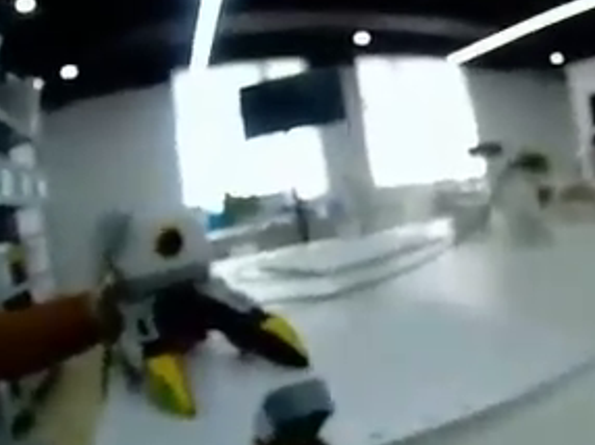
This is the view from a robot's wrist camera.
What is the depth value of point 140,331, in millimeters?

Close to 309 mm.

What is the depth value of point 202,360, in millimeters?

Close to 346 mm.

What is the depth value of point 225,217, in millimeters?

Close to 3599 mm.

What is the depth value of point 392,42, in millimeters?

Close to 4903 mm.

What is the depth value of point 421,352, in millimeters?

Close to 285 mm.

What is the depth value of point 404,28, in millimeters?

Close to 4424 mm.

